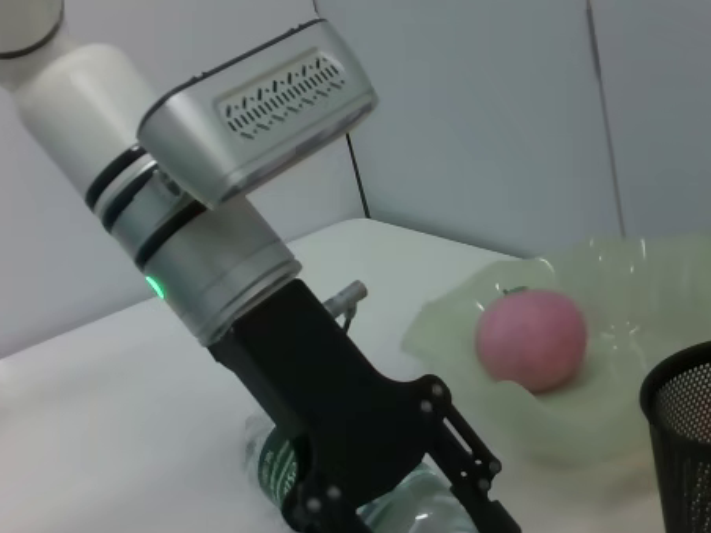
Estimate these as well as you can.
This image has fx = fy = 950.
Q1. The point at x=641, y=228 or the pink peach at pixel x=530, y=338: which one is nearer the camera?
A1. In this photo, of the point at x=641, y=228 and the pink peach at pixel x=530, y=338, the one closer to the camera is the pink peach at pixel x=530, y=338.

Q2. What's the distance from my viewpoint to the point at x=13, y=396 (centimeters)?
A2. Seen from the camera, the point at x=13, y=396 lies at a depth of 78.2cm.

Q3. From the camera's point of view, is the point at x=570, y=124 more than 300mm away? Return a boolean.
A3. true

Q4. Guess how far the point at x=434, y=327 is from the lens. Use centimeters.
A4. Seen from the camera, the point at x=434, y=327 lies at a depth of 60.1cm.

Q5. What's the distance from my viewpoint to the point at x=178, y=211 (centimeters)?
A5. The distance between the lens and the point at x=178, y=211 is 39.2cm.

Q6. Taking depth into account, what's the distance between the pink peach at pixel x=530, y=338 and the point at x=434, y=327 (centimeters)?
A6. From the pink peach at pixel x=530, y=338 to the point at x=434, y=327 it is 6.6cm.

